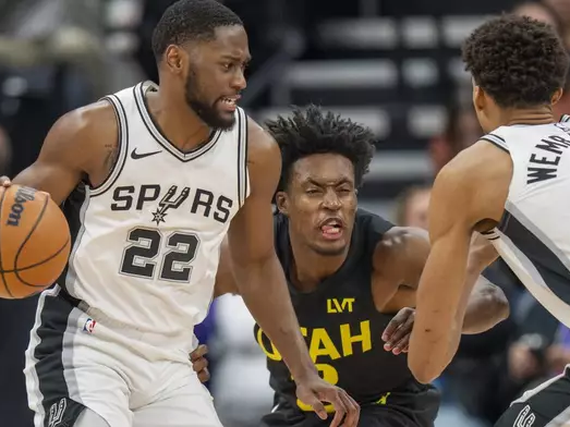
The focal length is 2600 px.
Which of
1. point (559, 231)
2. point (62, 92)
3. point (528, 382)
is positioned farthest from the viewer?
point (62, 92)

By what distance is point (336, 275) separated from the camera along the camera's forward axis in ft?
37.5

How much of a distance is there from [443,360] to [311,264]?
1833 mm

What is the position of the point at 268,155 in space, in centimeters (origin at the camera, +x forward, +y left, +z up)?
(1058, 7, 24)

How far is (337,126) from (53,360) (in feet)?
7.00

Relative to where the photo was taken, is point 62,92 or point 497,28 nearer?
point 497,28

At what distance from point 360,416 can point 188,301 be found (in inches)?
51.9

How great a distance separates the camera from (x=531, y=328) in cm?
1597

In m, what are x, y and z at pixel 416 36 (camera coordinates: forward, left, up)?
(22.24, -1.13, 1.51)

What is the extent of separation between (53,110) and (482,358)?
464cm

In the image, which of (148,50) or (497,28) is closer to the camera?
(497,28)

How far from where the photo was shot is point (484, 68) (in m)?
9.64

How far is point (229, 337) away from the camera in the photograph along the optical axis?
2015cm

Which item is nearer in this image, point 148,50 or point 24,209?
point 24,209

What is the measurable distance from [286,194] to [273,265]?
29.6 inches

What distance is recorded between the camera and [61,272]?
10.2 m

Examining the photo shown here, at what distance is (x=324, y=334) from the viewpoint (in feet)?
37.4

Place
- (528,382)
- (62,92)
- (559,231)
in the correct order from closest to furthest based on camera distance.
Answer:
(559,231) < (528,382) < (62,92)

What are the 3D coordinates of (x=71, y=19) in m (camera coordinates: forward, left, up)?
(22.75, 1.87, 1.70)

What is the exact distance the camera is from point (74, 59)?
21.3 metres

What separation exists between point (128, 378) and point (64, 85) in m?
9.86

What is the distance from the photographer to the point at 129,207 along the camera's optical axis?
33.3ft

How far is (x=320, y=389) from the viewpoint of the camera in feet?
34.5
